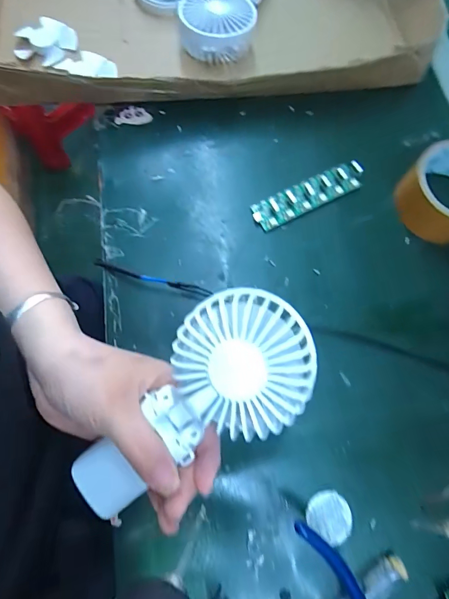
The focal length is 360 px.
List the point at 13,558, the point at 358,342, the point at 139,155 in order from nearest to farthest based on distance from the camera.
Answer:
the point at 13,558 < the point at 358,342 < the point at 139,155

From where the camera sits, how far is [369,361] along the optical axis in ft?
1.101

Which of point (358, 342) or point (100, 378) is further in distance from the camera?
point (358, 342)

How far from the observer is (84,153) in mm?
1143

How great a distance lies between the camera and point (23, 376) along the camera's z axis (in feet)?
0.802

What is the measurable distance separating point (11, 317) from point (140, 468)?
0.137 metres

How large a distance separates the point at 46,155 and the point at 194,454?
1211mm

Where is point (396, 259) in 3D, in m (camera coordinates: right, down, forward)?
(0.169, -0.041, 0.363)

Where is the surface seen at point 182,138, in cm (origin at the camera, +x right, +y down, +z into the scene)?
(-4.7, -18.1, 38.6)

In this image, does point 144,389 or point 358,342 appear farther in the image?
point 358,342

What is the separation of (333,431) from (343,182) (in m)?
0.235

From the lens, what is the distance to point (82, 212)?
42.55 inches

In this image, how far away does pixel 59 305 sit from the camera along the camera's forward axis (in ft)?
0.898

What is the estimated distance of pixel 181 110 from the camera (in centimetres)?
39.5

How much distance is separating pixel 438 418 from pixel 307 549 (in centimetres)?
14.7

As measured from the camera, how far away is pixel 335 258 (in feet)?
1.181

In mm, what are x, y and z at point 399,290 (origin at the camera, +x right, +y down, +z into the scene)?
(168, -10, 357)

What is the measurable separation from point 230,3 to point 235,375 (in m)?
0.405

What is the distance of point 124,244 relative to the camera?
0.352m

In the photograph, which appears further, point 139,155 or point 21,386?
point 139,155

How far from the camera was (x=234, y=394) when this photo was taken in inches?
8.43

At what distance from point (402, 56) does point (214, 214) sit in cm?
26.1

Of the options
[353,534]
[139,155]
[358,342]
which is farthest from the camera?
[139,155]
